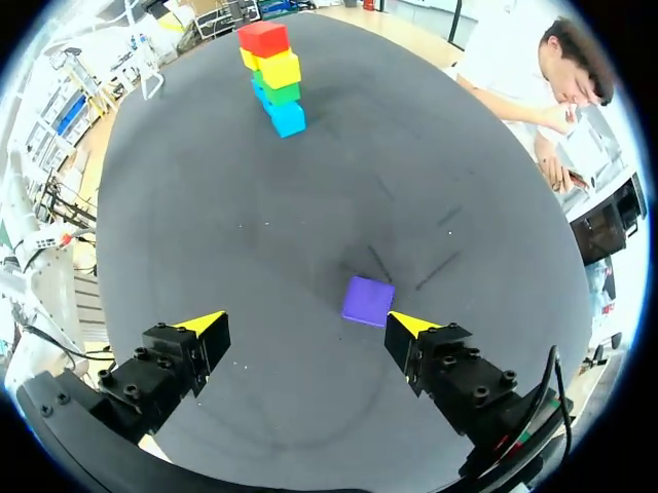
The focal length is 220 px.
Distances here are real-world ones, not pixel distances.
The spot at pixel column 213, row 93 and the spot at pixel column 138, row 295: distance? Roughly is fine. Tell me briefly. Estimated: 323 millimeters.
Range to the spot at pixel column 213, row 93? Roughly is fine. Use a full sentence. The camera is 275 millimeters from the spot at pixel column 213, row 93.
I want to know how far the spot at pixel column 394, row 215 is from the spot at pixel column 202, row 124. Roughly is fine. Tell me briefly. Looks like 280 millimeters.
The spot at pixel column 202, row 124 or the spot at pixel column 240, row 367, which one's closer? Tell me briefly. Looks like the spot at pixel column 240, row 367.
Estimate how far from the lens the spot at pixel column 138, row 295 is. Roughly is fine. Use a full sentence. The spot at pixel column 138, row 295 sits about 182 millimeters away.
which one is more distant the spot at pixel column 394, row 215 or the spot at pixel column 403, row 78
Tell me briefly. The spot at pixel column 403, row 78 lies farther out.
